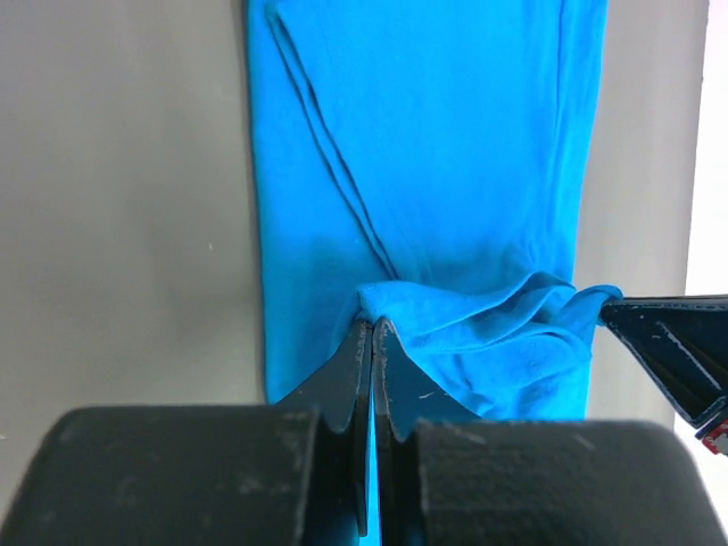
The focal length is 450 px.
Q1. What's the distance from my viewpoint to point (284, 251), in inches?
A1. 6.3 in

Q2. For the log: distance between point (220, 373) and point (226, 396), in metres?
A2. 0.009 m

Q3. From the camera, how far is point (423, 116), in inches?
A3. 7.7 in

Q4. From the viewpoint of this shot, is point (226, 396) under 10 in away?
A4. yes

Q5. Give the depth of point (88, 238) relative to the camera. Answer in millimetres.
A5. 121 mm

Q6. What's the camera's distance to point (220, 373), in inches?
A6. 6.0 in

